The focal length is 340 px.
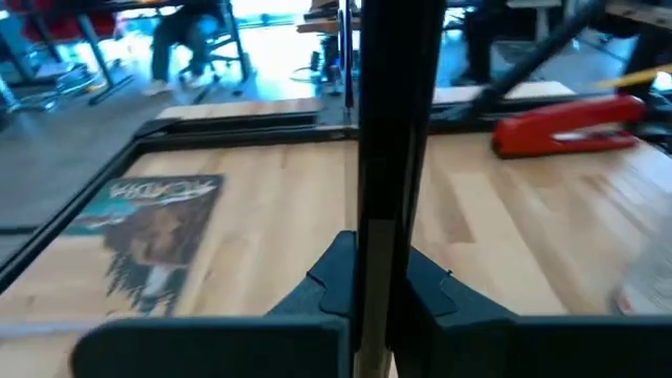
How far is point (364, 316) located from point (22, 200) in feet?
9.31

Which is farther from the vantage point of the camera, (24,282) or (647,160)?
(647,160)

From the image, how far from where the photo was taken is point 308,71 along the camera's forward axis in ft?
11.44

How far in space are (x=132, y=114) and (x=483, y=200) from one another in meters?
3.45

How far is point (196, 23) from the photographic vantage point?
342.1 centimetres

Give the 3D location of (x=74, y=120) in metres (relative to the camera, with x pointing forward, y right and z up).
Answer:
(3.105, -2.442, 0.664)

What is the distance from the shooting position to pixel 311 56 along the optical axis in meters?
3.54

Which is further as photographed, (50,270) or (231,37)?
(231,37)

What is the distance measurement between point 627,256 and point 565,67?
3.63m

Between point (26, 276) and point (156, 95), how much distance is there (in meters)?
3.67

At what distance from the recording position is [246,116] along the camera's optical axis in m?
0.61

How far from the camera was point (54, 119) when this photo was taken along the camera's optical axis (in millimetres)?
3168

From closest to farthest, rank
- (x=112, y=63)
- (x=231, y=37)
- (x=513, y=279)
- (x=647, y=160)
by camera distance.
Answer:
(x=513, y=279) → (x=647, y=160) → (x=231, y=37) → (x=112, y=63)

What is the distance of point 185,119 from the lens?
0.63 metres

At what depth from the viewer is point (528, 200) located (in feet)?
1.24

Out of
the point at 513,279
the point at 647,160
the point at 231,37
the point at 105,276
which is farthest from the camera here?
the point at 231,37

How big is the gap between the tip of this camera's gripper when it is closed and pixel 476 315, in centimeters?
5.3

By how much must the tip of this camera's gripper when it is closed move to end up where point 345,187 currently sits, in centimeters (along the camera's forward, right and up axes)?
(31.7, -0.1, 2.5)

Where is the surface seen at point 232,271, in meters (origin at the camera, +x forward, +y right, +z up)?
(0.330, -0.103, -0.077)

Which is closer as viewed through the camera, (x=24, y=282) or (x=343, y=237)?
(x=343, y=237)

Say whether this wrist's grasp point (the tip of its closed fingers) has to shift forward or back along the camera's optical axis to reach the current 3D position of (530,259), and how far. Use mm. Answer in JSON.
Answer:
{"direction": "forward", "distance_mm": 202}

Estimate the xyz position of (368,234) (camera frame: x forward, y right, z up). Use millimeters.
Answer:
(69, 6, -9)

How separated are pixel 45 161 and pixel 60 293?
2933mm

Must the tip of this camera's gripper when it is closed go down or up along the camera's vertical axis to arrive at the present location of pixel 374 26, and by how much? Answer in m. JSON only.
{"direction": "up", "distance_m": 0.044}

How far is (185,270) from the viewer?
331 mm

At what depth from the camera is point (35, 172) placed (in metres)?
2.38

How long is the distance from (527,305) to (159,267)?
33.8 cm
